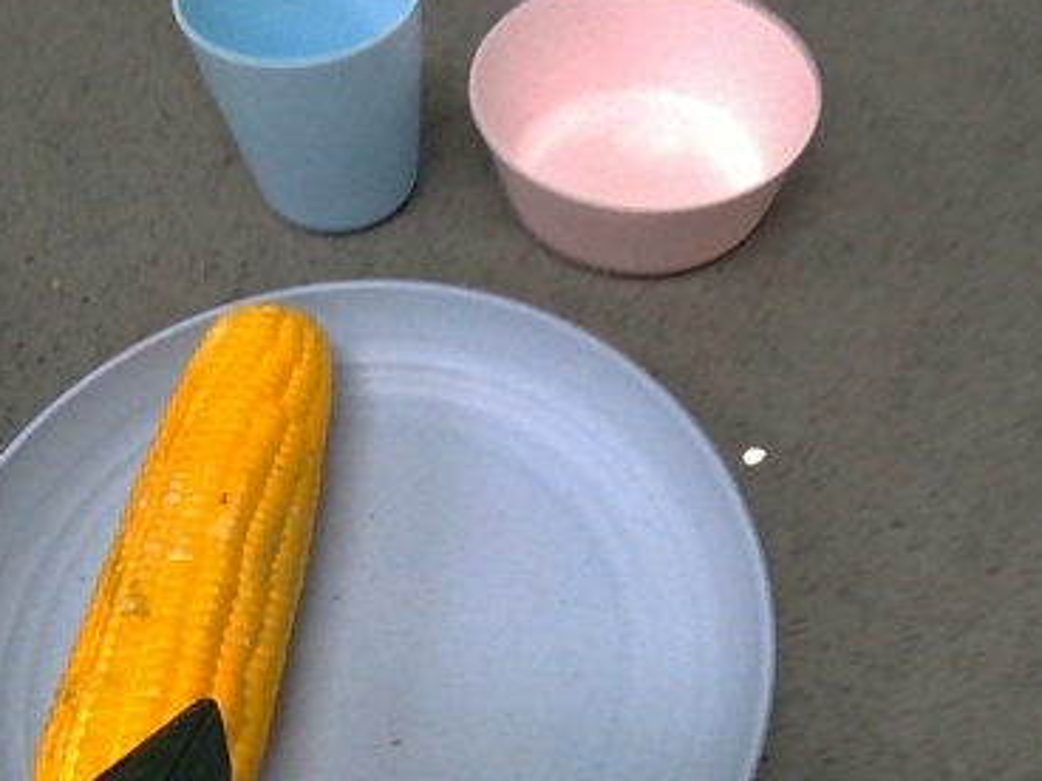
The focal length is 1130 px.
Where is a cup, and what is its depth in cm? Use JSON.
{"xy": [298, 4], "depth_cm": 38.1}
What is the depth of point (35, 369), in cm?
37.1
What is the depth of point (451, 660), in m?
0.312
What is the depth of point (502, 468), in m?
0.344
